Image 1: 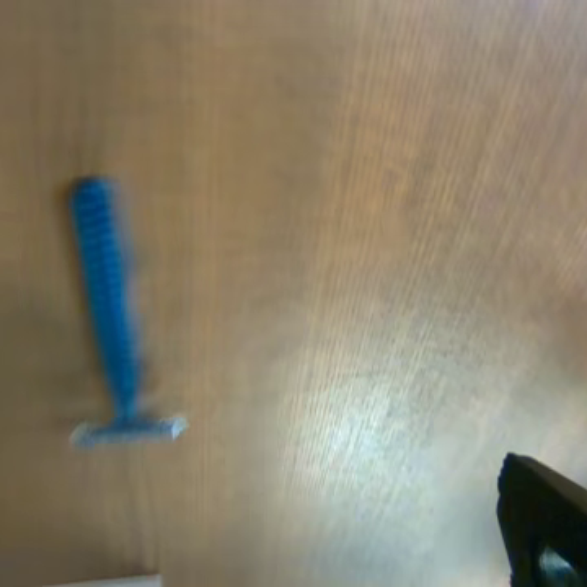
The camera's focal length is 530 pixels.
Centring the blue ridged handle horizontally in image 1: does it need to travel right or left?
right
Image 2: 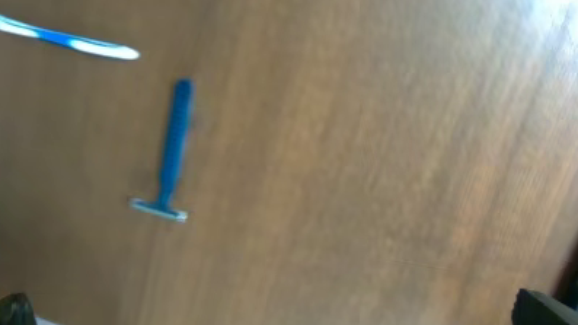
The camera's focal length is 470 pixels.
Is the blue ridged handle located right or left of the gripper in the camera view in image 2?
left
